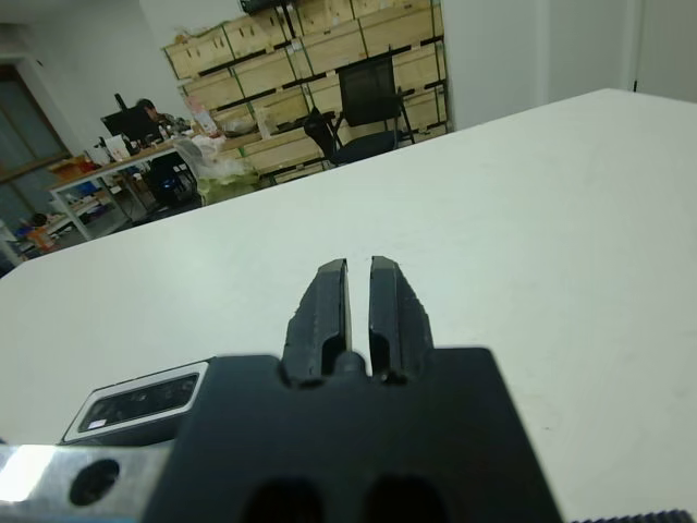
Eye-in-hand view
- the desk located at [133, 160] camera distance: 10.4 feet
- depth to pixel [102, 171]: 10.5 feet
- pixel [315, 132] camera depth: 7.6 feet
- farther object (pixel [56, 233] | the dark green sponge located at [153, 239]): no dark green sponge visible
